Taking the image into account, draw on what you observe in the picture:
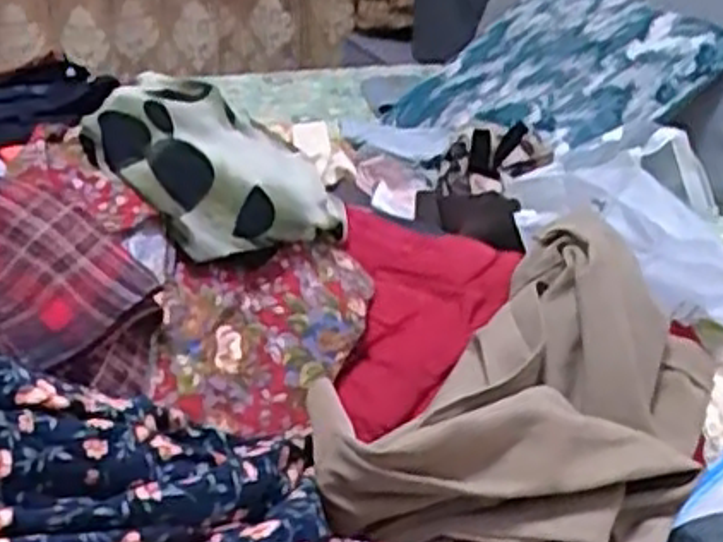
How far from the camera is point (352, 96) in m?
1.839

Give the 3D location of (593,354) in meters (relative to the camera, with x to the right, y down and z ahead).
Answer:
(0.160, 0.057, 0.707)

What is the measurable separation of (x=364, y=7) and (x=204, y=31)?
1.521 ft

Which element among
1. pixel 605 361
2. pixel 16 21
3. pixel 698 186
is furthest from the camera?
pixel 16 21

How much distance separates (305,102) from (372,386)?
110.3 centimetres

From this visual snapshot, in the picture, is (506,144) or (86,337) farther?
(506,144)

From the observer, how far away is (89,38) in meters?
1.983

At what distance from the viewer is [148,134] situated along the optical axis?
0.725 meters

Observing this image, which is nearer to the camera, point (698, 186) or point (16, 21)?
point (698, 186)

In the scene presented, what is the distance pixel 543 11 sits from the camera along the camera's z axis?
155.6cm

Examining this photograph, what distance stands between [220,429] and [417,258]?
0.895ft

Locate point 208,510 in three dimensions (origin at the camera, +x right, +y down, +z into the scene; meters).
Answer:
(-0.084, 0.131, 0.555)

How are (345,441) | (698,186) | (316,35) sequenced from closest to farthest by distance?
(345,441) → (698,186) → (316,35)

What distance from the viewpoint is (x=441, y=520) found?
601mm

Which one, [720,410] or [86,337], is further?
[720,410]

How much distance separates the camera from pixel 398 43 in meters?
2.413

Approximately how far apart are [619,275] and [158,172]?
326mm

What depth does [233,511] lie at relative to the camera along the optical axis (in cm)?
56.5

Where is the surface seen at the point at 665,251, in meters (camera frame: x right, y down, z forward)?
(0.240, -0.015, 0.816)

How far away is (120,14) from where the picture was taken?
2.194 m

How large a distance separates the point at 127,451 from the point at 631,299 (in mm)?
360

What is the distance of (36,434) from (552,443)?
0.289 metres

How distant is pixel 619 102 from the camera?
1360mm
